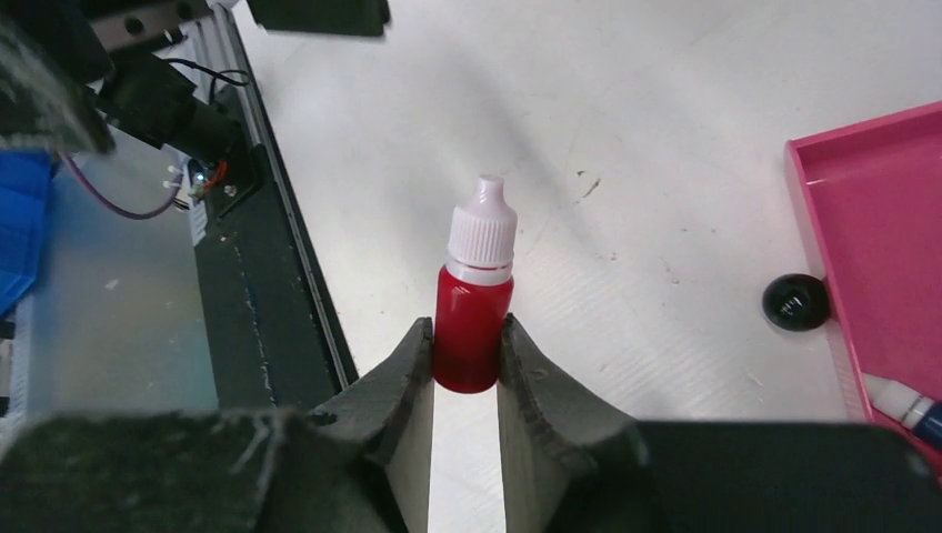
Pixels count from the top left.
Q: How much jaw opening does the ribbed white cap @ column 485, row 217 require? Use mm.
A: 15 millimetres.
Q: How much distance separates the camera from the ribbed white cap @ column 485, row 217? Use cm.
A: 11.6 centimetres.
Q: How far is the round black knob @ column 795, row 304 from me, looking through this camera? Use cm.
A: 23.9 centimetres.
